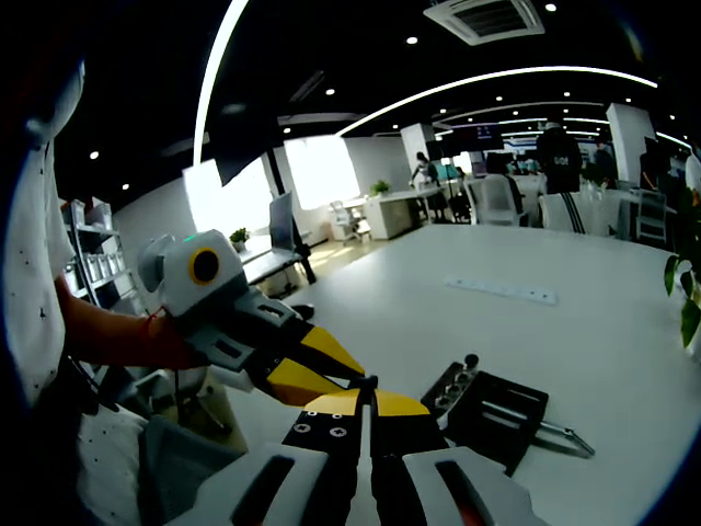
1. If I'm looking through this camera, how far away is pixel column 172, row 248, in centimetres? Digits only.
13
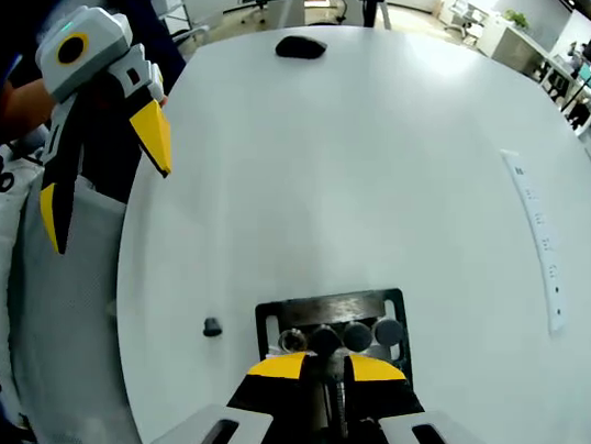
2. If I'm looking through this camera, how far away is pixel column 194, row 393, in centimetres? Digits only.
18
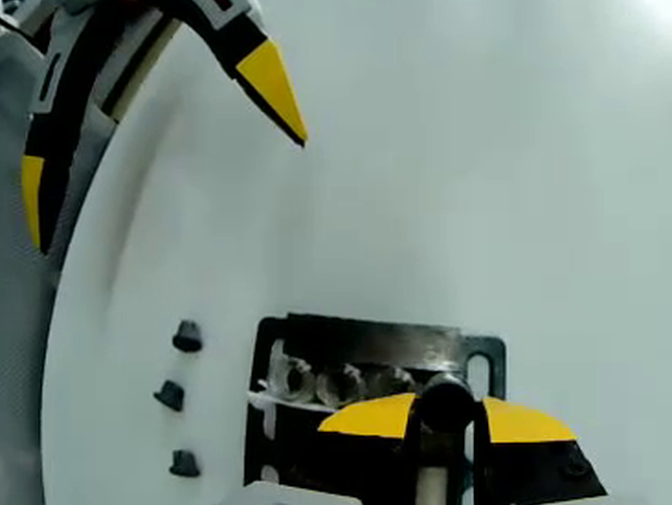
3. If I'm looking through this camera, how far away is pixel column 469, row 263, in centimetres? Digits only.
22
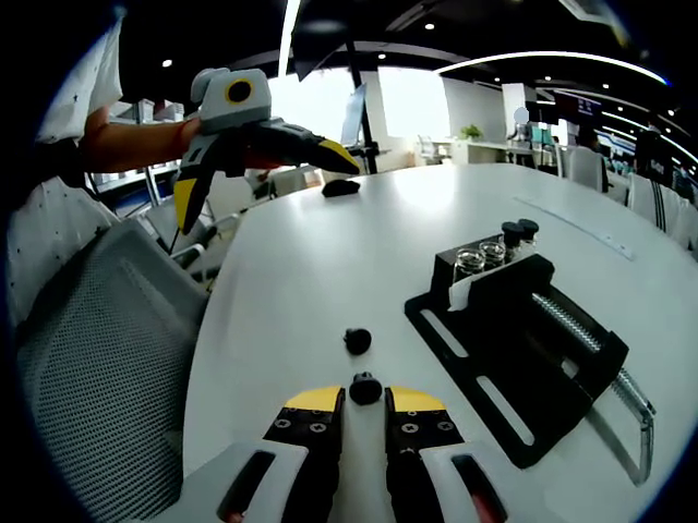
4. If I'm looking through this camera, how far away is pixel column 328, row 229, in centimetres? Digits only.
36
